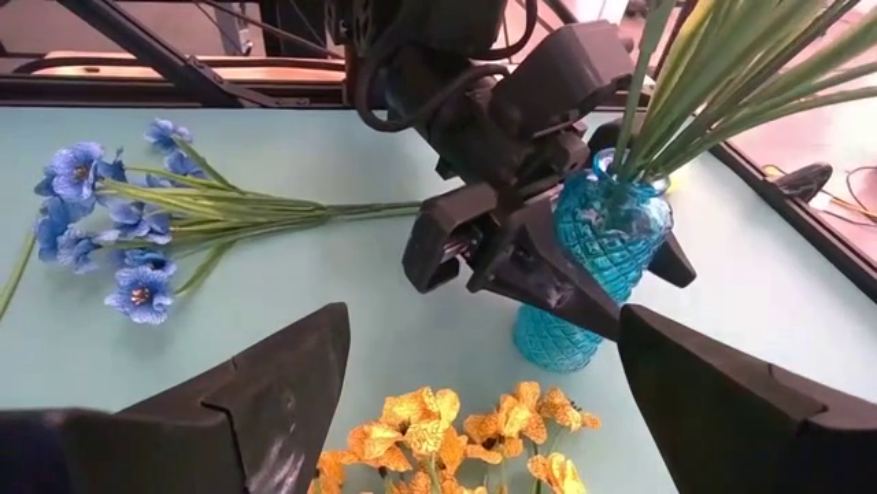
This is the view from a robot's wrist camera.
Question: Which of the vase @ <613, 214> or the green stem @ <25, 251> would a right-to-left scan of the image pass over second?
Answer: The green stem

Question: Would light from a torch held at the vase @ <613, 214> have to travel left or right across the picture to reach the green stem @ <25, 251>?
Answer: Left

